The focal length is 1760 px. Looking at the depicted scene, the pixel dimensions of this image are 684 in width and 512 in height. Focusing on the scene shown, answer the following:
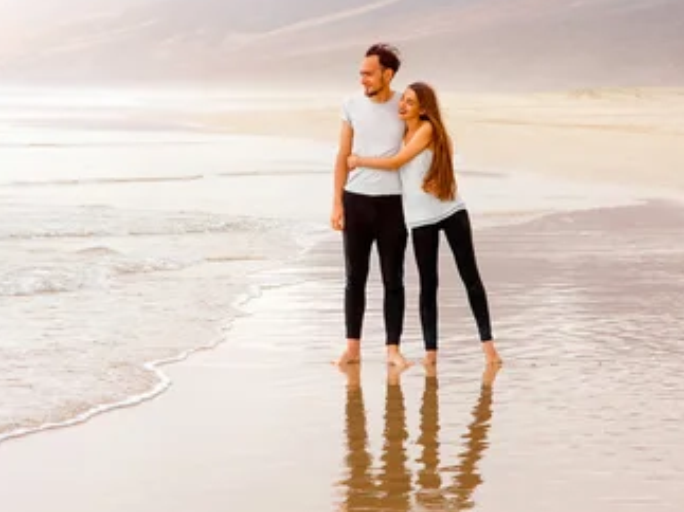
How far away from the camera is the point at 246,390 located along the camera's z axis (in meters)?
9.41

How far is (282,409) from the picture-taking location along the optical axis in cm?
889

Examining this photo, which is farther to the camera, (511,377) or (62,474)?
(511,377)

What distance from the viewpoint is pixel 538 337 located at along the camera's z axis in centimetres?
1130

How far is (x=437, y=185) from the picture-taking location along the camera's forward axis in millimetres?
10206

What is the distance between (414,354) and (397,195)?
102cm

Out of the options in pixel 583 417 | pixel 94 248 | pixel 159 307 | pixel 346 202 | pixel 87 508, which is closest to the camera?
pixel 87 508

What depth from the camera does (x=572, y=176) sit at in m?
29.1

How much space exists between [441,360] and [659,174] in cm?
1909

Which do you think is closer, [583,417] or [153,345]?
[583,417]

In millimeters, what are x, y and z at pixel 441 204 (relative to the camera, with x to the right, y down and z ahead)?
(585, -305, 10341)

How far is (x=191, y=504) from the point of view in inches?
272

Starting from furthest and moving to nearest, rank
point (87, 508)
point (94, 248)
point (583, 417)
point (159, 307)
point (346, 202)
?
point (94, 248), point (159, 307), point (346, 202), point (583, 417), point (87, 508)

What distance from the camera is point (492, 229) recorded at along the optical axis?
63.0 ft

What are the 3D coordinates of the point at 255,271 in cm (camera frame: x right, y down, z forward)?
(-74, 14, 1510)

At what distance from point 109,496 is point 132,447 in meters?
0.96

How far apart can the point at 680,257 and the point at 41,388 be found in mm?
8337

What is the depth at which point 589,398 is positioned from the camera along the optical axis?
29.8 ft

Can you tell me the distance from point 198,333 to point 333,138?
3440 centimetres

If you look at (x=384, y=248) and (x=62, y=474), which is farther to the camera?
(x=384, y=248)

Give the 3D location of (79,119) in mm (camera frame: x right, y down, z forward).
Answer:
(-9511, -4947, 63681)

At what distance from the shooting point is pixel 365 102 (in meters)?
10.3

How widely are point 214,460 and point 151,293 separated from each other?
610 centimetres
